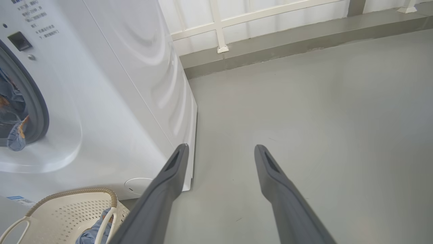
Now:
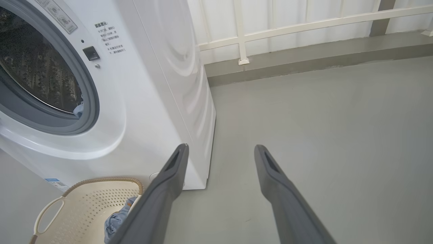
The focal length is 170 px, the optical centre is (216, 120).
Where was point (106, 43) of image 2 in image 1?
[32, 24]
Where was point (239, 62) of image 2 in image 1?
[218, 50]
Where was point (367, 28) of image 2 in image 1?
[344, 9]
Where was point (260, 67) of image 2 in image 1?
[240, 54]
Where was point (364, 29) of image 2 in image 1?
[342, 10]
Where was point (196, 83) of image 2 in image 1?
[169, 73]
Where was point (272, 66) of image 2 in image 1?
[253, 52]
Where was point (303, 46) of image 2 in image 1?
[282, 30]
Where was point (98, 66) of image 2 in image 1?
[33, 57]
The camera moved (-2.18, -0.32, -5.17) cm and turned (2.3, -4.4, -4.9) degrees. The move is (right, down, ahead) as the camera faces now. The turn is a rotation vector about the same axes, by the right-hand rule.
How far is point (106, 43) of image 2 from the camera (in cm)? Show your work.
In image 1: (32, 24)
Lens distortion: too large to triangulate
Depth ≈ 26.2 cm
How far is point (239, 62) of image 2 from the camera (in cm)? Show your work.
In image 1: (218, 50)
Lens distortion: small
Without the rotation = (218, 50) rotated by (-2.3, 4.4, 4.9) degrees = (237, 58)
Shift in y = 58 - 62 = -4 px, too small to triangulate
Depth ≈ 109.9 cm
